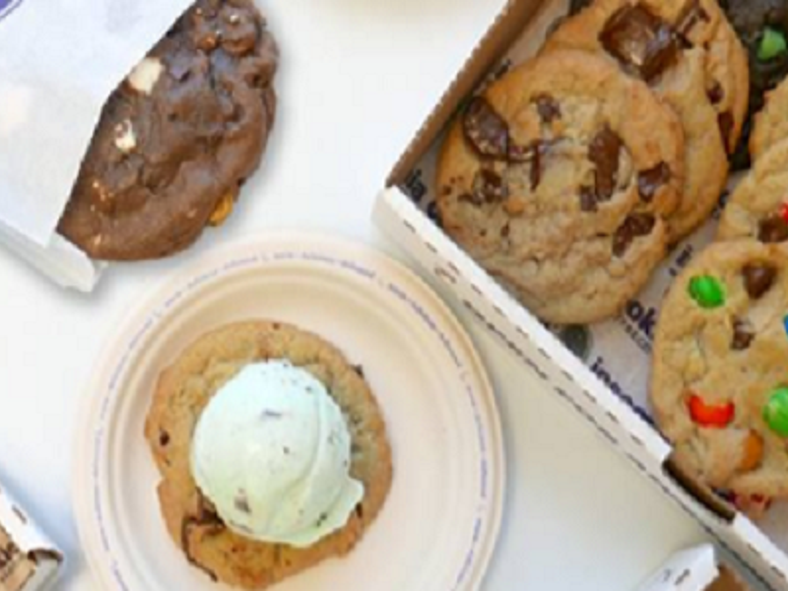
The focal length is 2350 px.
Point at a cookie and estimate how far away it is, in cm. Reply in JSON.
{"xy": [564, 184], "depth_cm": 79.8}
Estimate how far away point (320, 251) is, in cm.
81.9
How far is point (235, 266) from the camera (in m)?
0.817
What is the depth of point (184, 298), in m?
0.814
